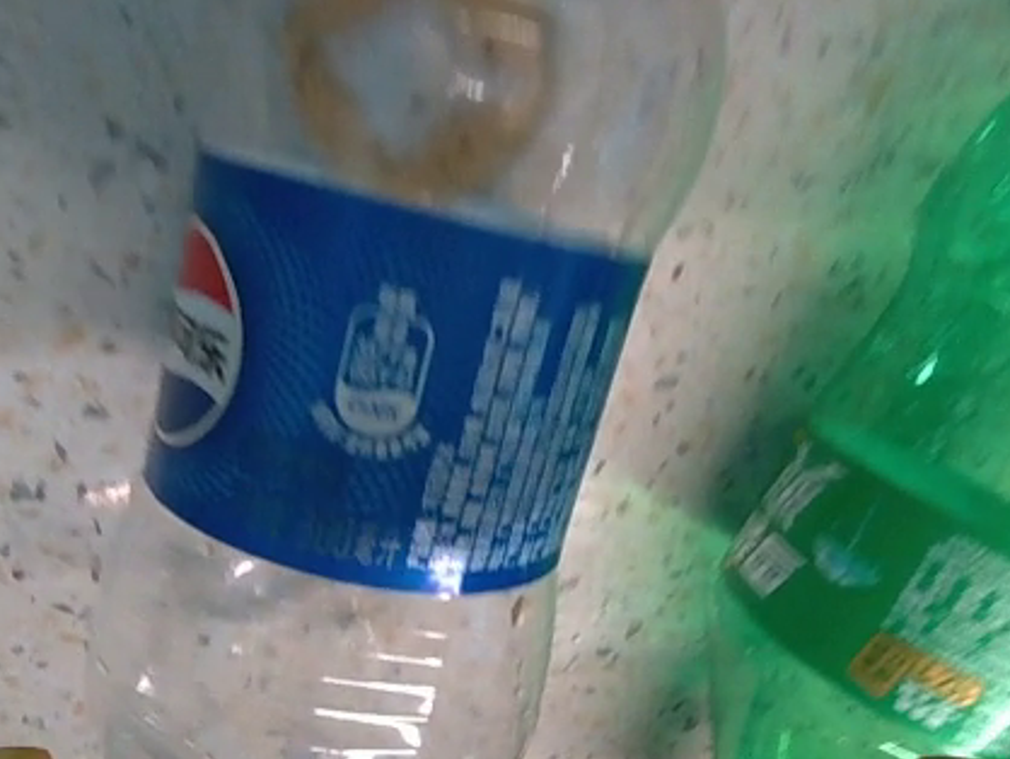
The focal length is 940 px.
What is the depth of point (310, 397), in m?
0.101
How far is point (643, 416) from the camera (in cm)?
17.0
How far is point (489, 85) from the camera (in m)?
0.141
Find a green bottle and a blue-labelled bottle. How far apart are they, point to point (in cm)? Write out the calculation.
Green bottle: at (987, 518), depth ≈ 13.1 cm
Blue-labelled bottle: at (455, 90), depth ≈ 14.0 cm
Difference across the image ≈ 9.8 cm
Depth difference = 14.0 - 13.1 = 0.9 cm
Straight-line distance = sqrt(difference across the image^2 + depth difference^2) = sqrt(9.8^2 + 0.9^2) = 9.8 cm
